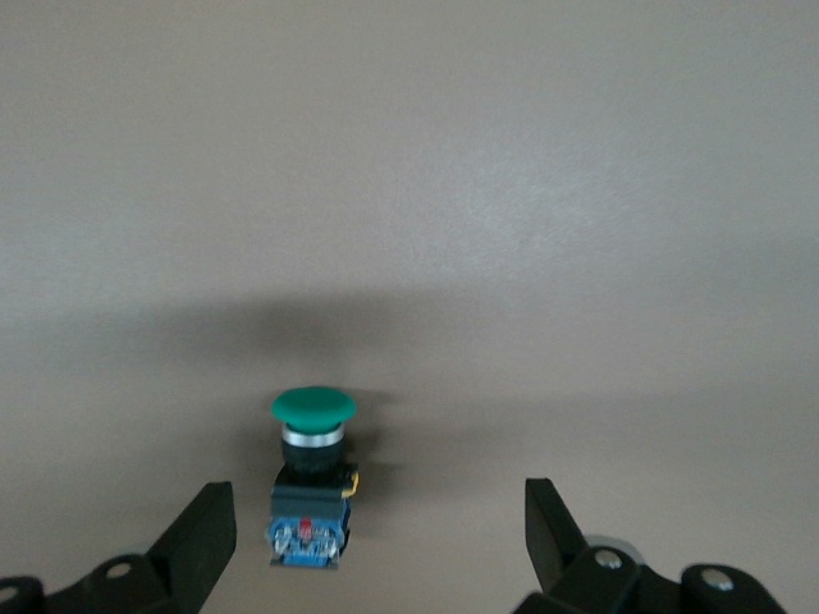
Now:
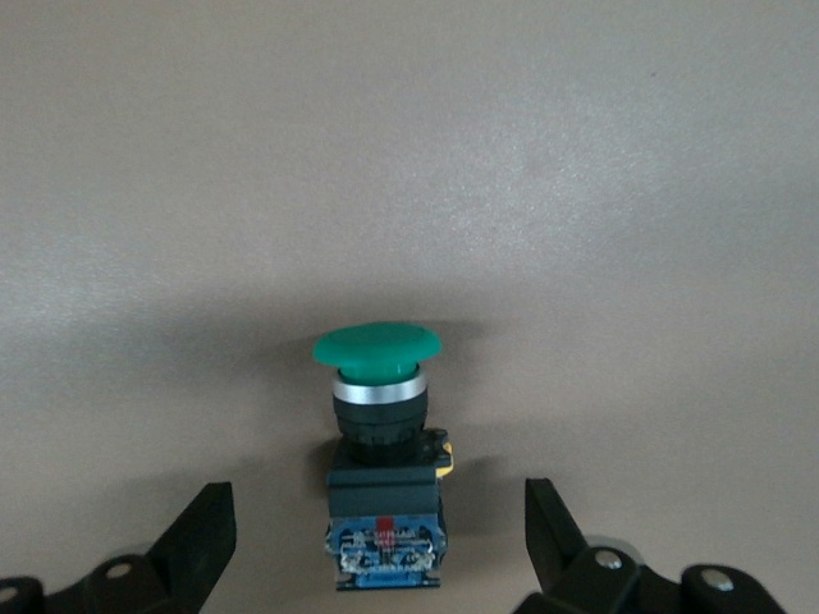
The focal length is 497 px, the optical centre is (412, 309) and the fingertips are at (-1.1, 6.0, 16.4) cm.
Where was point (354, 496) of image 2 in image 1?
[287, 504]
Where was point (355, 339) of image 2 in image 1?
[298, 401]
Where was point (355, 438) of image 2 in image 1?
[291, 466]
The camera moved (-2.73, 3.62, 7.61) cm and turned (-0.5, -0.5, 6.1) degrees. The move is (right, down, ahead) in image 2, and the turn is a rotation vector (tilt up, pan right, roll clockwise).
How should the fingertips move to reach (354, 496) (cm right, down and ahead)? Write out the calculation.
Match in image 1: (287, 504)
Lens distortion: small
Without the rotation = (287, 504) rotated by (0.5, 0.5, -6.1) degrees = (313, 511)
Disparity in x = 313 - 354 = -41 px
Pixels from centre = 313 - 412 = -99 px
Depth = (focal length * move right - pixels from centre * move ahead) / disparity = (497 * (-2.73) - (-99) * 7.61) / (-41) = (-1356.81 - (-753.39)) / (-41) = -603.42 / (-41) = 14.7 cm
Right of the camera = (x - centre x) * depth / focal length = (354 - 412) * 14.7 / 497 = -1.7 cm
Down from the camera = (y - centre y) * depth / focal length = (496 - 309) * 14.7 / 497 = 5.5 cm
Offset = (right, down, depth) - fingertips = (-1.7, 5.5, 14.7) - (-1.1, 6.0, 16.4) = (-0.6, -0.5, -1.7) cm
Would closing now pinch that exact spot? yes
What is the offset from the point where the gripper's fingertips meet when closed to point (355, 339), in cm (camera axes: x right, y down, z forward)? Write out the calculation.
Match in image 1: (298, 401)
Lens distortion: small
Without the rotation = (298, 401) rotated by (0.5, 0.5, -6.1) degrees = (313, 408)
Disparity in y = 408 - 339 = 69 px
Pixels from centre = 408 - 309 = 99 px
Depth = (focal length * move down - pixels from centre * move ahead) / disparity = (497 * 3.62 - 99 * 7.61) / 69 = (1799.14 - 753.39) / 69 = 1045.75 / 69 = 15.2 cm
Right of the camera = (x - centre x) * depth / focal length = (355 - 412) * 15.2 / 497 = -1.7 cm
Down from the camera = (y - centre y) * depth / focal length = (339 - 309) * 15.2 / 497 = 0.9 cm
Offset = (right, down, depth) - fingertips = (-1.7, 0.9, 15.2) - (-1.1, 6.0, 16.4) = (-0.6, -5.1, -1.2) cm
Would closing now pinch that exact spot? no
